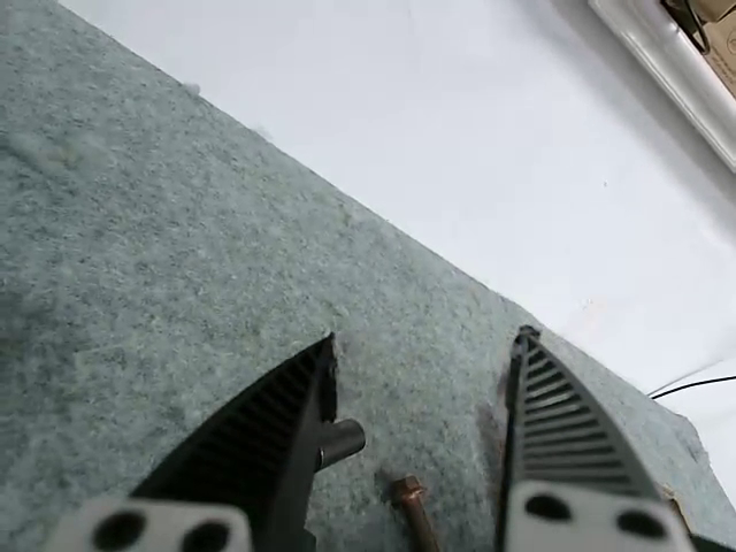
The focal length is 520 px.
Of the surface at [491, 278] and the surface at [285, 161], which one is farther from the camera?
Answer:
The surface at [491, 278] is more distant.
distance from camera to the surface at [620, 112]?
Answer:
The camera is 43.9 centimetres from the surface at [620, 112].
Tell which is farther away: the surface at [198, 217] or the surface at [516, 220].
Answer:
It's the surface at [516, 220].
Distance between the surface at [491, 278] and the surface at [198, 217] please
Answer:
33.2 centimetres or so.
